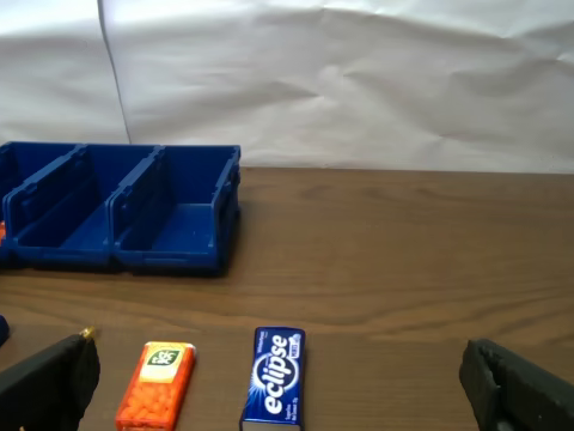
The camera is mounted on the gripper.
[INFO] Wrist-cam up/down from the gripper axis toward the orange box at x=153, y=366: down
[INFO] Wrist-cam up/down from the gripper axis toward the blue pack: down
[INFO] left or right from the jaws to the blue pack: left
[INFO] the orange box left or right of hand: left
[INFO] jaw tips to the orange box forward along the approach axis (inches): 5
[INFO] the tray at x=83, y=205 left-right relation to gripper: left
